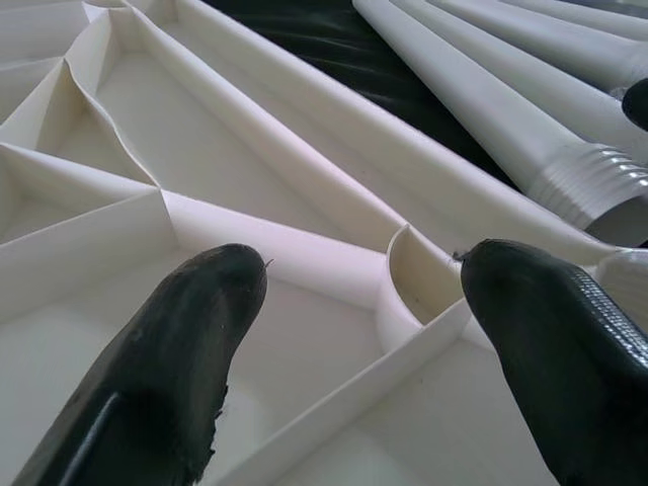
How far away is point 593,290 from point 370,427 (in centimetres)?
10.9

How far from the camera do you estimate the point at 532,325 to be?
72 mm

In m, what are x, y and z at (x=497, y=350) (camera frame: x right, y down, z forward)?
(0.036, 0.023, 0.088)

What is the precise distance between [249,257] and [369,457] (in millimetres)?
99

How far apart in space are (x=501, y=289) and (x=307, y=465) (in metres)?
0.100

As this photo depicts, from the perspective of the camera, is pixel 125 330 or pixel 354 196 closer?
pixel 125 330

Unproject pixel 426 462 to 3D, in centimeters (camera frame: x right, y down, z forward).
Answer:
(3.5, 7.8, 14.5)

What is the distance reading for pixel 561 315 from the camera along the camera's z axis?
0.066 m

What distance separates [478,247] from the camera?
9.8 cm

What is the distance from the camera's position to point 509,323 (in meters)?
0.079

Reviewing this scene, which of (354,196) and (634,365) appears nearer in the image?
(634,365)

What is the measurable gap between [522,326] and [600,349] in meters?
0.016

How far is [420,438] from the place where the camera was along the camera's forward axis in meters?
0.151

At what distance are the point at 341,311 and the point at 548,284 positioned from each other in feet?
0.409

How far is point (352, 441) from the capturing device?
15.0cm

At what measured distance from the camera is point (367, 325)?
0.183 meters

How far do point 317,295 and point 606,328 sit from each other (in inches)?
5.66

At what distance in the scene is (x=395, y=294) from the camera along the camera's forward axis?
182 mm

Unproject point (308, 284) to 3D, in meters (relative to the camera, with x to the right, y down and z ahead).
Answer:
(-0.009, 0.021, 0.204)

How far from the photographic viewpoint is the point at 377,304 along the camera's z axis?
0.634ft
